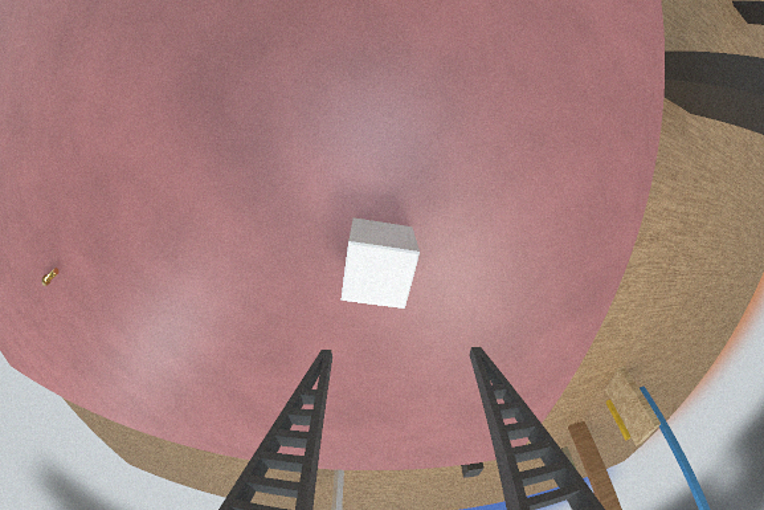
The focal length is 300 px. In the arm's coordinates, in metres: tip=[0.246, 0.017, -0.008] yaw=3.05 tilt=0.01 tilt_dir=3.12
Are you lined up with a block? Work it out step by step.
Block: at (379, 264)
Where the gripper would land: (394, 277)
Gap right in the image ≈ -0.010 m
Gap up in the image ≈ 0.029 m
Image right, in the arm's axes = (cos(yaw), sin(yaw)) = (cos(3.05), sin(3.05)) = (-0.996, 0.091)
Image up, in the arm's axes = (-sin(yaw), cos(yaw)) = (-0.091, -0.996)
Move = gap right * image right + gap up * image up = -0.010 * (-0.996, 0.091) + 0.029 * (-0.091, -0.996) = (0.007, -0.030) m
New position = tip + move = (0.246, 0.017) + (0.007, -0.030) = (0.253, -0.013) m
Length of the move = sqrt(0.007^2 + (-0.030)^2) = 0.031 m
Lined up (within 0.02 m)? 0.031 >= 0.02, so no
